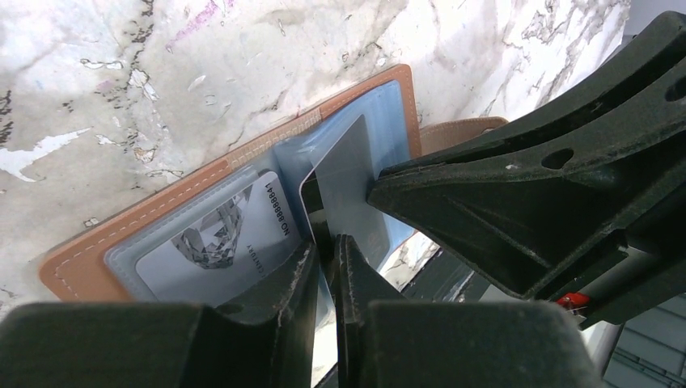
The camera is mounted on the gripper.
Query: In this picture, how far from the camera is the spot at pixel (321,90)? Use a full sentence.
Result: The image puts the spot at pixel (321,90) at a depth of 0.141 m.
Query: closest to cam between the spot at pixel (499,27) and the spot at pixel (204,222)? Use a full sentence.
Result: In the comparison between the spot at pixel (499,27) and the spot at pixel (204,222), the closer to the camera is the spot at pixel (204,222).
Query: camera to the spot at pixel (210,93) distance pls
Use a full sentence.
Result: Along the camera's viewing axis, the spot at pixel (210,93) is 0.110 m out.
